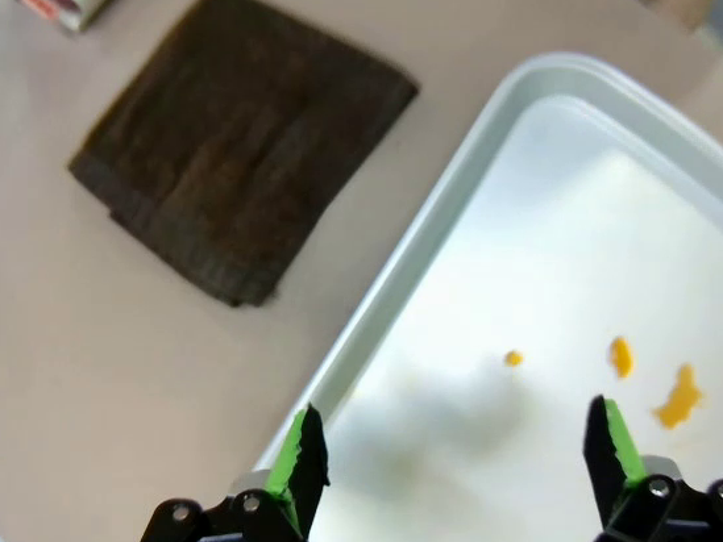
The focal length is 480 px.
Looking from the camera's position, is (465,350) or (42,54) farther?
(42,54)

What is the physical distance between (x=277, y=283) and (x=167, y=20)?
20.0cm

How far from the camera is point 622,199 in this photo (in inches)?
9.42

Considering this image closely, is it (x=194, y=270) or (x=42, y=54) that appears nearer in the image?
(x=194, y=270)

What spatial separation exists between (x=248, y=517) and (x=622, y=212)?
0.24 meters

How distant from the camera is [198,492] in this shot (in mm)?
235

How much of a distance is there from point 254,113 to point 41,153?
16.1 centimetres

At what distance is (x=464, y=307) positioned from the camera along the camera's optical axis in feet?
0.78

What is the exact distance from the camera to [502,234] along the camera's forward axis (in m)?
0.24

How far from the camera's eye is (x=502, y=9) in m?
0.26

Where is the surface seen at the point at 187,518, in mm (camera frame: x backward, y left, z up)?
(-83, 35, -50)

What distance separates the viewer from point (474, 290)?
23.9 centimetres

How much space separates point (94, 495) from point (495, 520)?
234mm

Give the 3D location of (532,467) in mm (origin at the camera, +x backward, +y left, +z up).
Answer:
(-223, -88, -101)

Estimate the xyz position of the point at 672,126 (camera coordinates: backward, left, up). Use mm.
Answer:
(-224, -175, 82)

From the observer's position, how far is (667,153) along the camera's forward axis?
0.24 meters

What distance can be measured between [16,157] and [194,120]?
15.2 cm

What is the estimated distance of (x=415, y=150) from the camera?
0.25m

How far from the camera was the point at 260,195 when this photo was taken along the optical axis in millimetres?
243

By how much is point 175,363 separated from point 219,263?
0.06 metres
